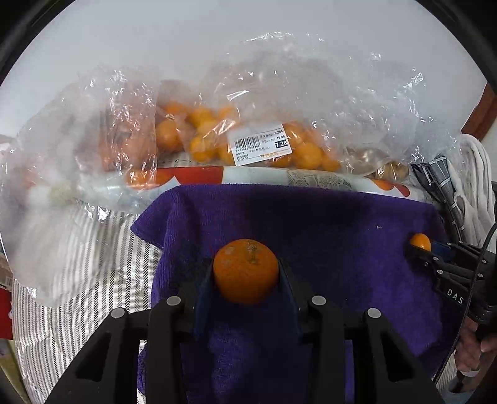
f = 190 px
Horizontal move in the image needed to bring the purple towel at [340, 240] to the dull orange mandarin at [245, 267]: left.
the depth move for the purple towel at [340, 240] to reach the dull orange mandarin, relative to the camera, is closer
